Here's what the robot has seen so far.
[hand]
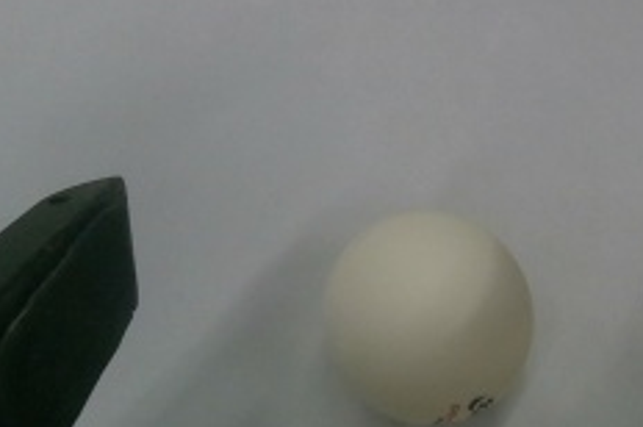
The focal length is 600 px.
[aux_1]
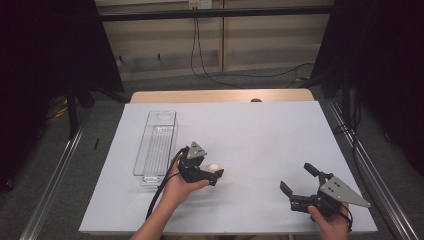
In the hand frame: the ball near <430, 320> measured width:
39 mm
